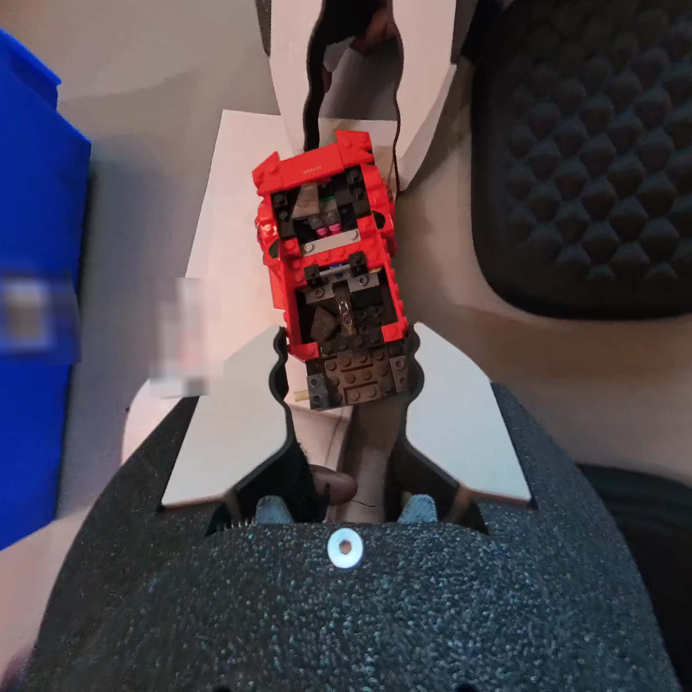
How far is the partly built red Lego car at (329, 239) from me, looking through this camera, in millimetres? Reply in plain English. The partly built red Lego car at (329, 239) sits 153 mm from the camera.
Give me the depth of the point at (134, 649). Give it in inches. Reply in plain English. The point at (134, 649) sits 1.6 in from the camera.
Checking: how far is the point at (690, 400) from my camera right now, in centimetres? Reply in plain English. The z-distance from the camera to the point at (690, 400) is 14.1 cm.
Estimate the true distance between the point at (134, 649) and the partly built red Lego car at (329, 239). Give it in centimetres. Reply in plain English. The 3D distance between the point at (134, 649) and the partly built red Lego car at (329, 239) comes to 15.1 cm.
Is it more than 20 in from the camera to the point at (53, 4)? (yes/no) No
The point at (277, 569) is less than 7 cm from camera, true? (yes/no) Yes
